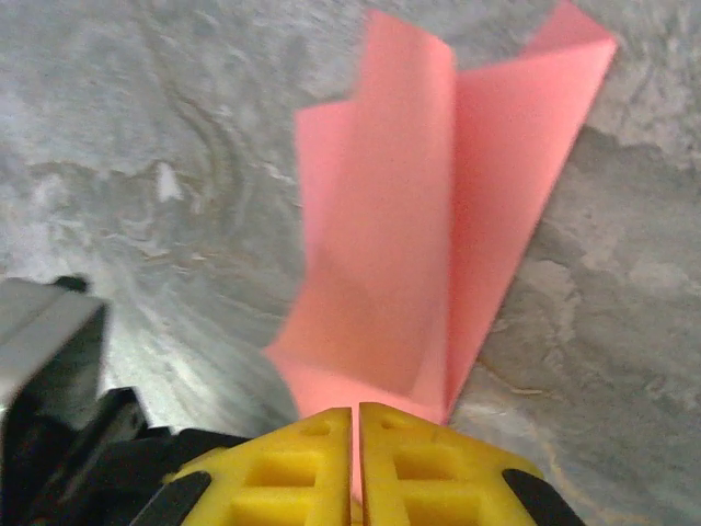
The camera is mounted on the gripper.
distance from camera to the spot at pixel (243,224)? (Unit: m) 0.157 meters
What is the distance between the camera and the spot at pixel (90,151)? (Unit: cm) 25.2 centimeters
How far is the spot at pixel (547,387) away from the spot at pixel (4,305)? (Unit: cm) 11.7 centimeters
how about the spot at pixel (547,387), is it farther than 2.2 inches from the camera yes
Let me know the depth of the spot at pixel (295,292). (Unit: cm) 14.4 centimeters
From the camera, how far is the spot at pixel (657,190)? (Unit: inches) 2.9 inches
